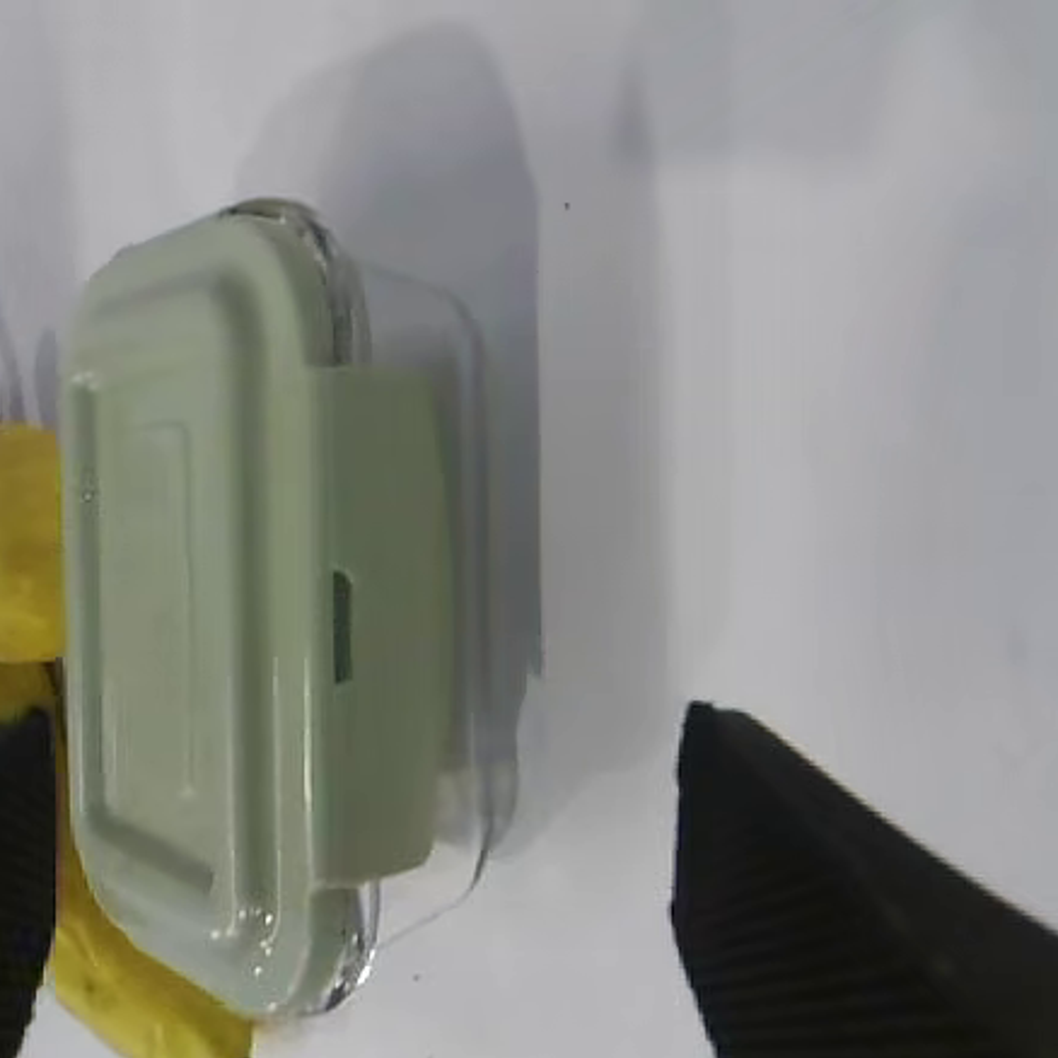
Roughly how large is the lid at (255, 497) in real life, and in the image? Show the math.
Physical size: about 13.9 cm
Endpoints: (251, 218), (265, 1015)
Apparent size = sqrt((265 - 251)^2 + (1015 - 218)^2) = 797 px
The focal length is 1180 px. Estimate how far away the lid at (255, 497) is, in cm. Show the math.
Distance = focal length * physical size / apparent size = 1180 * 13.9 / 797 = 20.6 cm
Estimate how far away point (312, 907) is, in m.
0.20
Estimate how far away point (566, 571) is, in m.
0.23
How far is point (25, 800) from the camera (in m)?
0.11
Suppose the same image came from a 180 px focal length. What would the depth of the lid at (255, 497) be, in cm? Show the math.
Distance = focal length * physical size / apparent size = 180 * 13.9 / 797 = 3.1 cm
